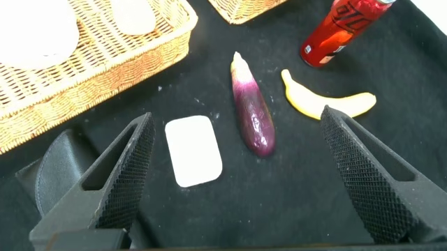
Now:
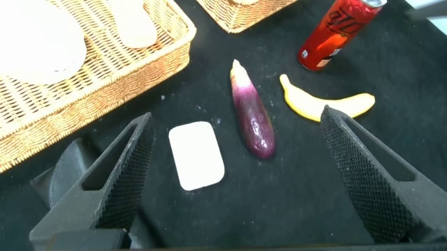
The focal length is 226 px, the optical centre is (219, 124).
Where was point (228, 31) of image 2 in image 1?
[230, 22]
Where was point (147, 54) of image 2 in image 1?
[144, 41]
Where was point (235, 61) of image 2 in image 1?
[236, 53]
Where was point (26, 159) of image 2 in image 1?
[10, 149]
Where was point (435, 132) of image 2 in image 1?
[433, 134]
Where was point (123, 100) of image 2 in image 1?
[117, 89]
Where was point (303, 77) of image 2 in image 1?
[305, 73]
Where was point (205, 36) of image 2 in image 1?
[206, 26]
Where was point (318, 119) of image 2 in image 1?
[319, 118]
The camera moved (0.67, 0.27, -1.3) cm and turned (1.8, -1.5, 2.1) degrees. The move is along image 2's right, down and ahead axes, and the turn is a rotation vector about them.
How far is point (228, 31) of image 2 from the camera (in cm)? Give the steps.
In image 1: (230, 22)
Lens distortion: small
Corrected for the turn = (230, 22) rotated by (-1.8, 1.5, -2.1) degrees = (232, 30)
Parallax in x = 232 − 228 = 4 px, too small to triangulate
Depth by eye ≈ 41.6 cm
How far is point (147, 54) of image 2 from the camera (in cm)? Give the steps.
In image 1: (144, 41)
Lens distortion: small
Corrected for the turn = (144, 41) rotated by (-1.8, 1.5, -2.1) degrees = (148, 52)
Parallax in y = 52 − 54 = -2 px, too small to triangulate
Depth by eye ≈ 35.3 cm
